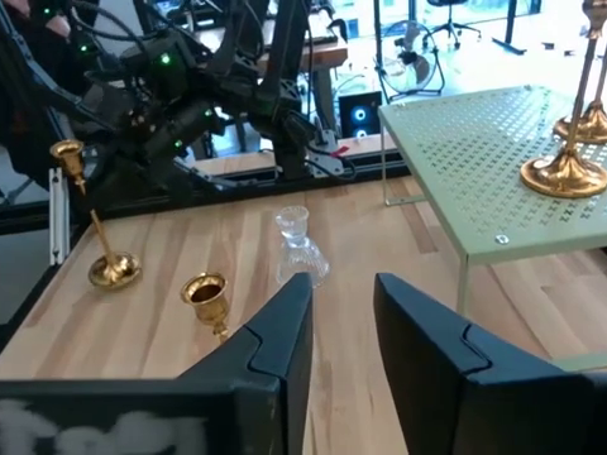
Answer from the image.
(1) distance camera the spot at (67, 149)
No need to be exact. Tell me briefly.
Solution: 19 inches.
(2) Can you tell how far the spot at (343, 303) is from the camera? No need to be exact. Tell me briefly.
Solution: The camera is 19 inches from the spot at (343, 303).
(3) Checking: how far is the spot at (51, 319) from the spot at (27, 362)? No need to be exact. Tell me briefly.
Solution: That's roughly 3 inches.
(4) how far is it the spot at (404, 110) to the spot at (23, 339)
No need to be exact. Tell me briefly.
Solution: About 22 inches.
